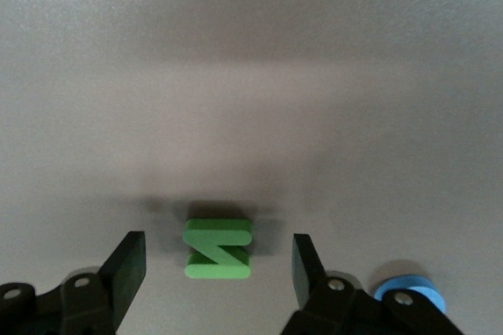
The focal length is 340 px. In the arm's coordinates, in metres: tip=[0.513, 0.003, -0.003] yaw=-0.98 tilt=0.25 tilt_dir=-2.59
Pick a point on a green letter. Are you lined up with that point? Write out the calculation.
Green letter: at (219, 247)
Going straight down, the gripper lands at: (218, 256)
Error right in the image ≈ 0.001 m
Error up in the image ≈ 0.007 m
Image right, in the arm's axes = (cos(yaw), sin(yaw)) = (cos(-0.98), sin(-0.98)) = (0.557, -0.830)
Image up, in the arm's axes = (-sin(yaw), cos(yaw)) = (0.830, 0.557)
Move = error right × image right + error up × image up = 0.001 × (0.557, -0.830) + 0.007 × (0.830, 0.557) = (0.006, 0.003) m
Target = tip + move = (0.513, 0.003) + (0.006, 0.003) = (0.519, 0.006) m
Distance to move = √(0.006² + 0.003²) = 0.007 m
Lined up (within 0.02 m)? 0.007 < 0.02, so yes
